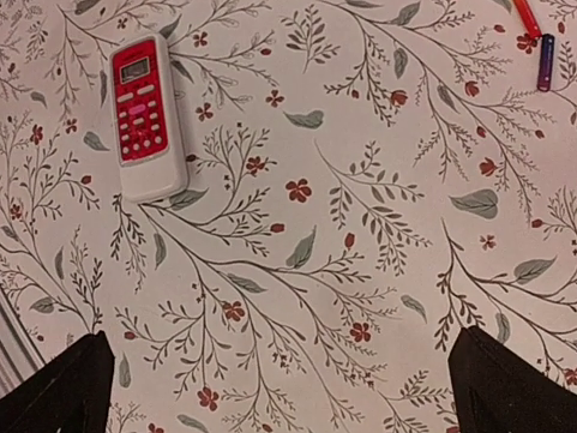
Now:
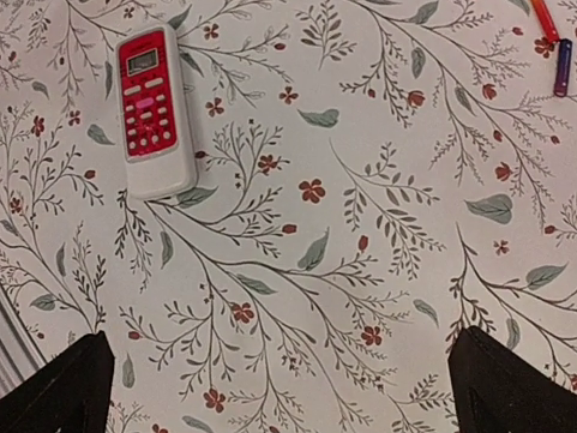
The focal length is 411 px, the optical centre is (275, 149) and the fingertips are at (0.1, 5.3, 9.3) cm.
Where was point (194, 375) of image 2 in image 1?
[188, 374]
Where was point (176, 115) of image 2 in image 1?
[167, 120]
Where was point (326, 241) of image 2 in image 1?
[314, 239]
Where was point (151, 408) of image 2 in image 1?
[147, 407]
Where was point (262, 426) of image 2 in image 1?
[255, 424]
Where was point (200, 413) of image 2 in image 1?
[195, 411]
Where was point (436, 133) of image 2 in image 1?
[419, 131]
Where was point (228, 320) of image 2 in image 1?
[220, 319]
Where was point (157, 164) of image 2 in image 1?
[149, 168]
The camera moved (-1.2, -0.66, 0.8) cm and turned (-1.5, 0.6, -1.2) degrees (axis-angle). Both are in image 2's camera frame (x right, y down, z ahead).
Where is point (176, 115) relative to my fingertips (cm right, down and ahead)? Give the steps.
Match in image 1: (167, 120)
Lens distortion: too large to triangulate
Estimated depth ≈ 28.4 cm
Right of the camera ≈ -7.0 cm
Down from the camera ≈ -2.4 cm
From the fingertips = (right, down, depth) - fingertips = (-7.0, -2.4, 28.4) - (0.1, 5.3, 9.3) = (-7.1, -7.7, 19.1) cm
Between the fingers? no
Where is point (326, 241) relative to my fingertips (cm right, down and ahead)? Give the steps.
Match in image 1: (314, 239)
Lens distortion: too large to triangulate
Estimated depth ≈ 26.1 cm
Right of the camera ≈ 3.4 cm
Down from the camera ≈ 6.0 cm
From the fingertips = (right, down, depth) - fingertips = (3.4, 6.0, 26.1) - (0.1, 5.3, 9.3) = (3.3, 0.7, 16.8) cm
Between the fingers? no
